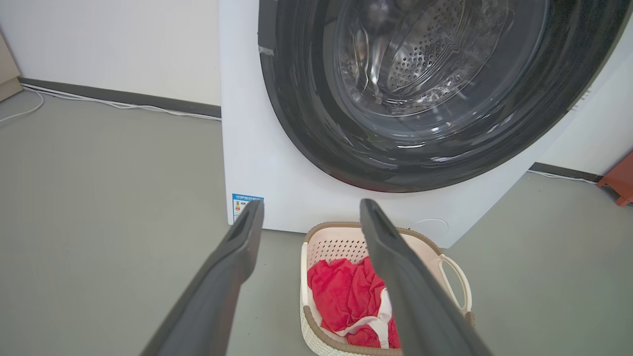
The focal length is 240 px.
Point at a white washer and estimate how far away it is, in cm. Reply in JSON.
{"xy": [273, 173], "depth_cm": 49.0}
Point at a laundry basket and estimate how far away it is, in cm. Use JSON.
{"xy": [335, 239], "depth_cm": 53.9}
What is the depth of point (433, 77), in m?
0.412
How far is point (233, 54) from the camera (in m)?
0.345
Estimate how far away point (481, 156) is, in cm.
44.5
